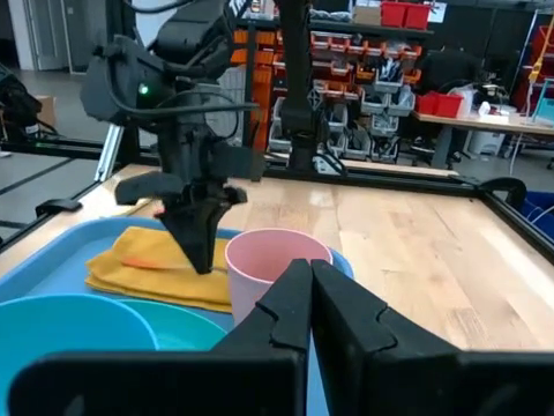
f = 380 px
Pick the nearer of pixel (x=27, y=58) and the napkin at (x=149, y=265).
The napkin at (x=149, y=265)
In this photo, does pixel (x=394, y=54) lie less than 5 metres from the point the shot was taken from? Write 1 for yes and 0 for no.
1
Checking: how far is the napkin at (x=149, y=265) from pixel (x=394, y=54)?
~2.23 metres
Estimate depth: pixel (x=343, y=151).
~2.51 metres
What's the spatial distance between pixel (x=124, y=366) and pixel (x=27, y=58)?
~6.36 metres
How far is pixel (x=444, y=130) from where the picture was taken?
~2.79 metres
